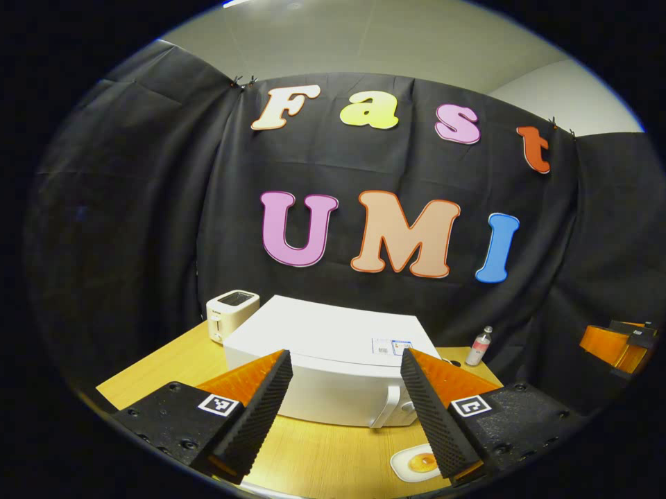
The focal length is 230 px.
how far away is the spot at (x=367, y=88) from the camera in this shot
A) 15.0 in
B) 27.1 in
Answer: B
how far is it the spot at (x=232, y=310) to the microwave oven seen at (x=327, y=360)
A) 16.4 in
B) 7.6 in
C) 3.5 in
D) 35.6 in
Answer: A
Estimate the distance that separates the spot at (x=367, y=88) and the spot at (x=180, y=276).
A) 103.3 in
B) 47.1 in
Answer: B
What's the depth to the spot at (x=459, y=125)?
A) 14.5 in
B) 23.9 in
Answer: B
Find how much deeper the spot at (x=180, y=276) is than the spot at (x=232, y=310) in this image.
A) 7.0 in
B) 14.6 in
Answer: A
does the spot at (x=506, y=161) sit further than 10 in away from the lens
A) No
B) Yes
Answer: B
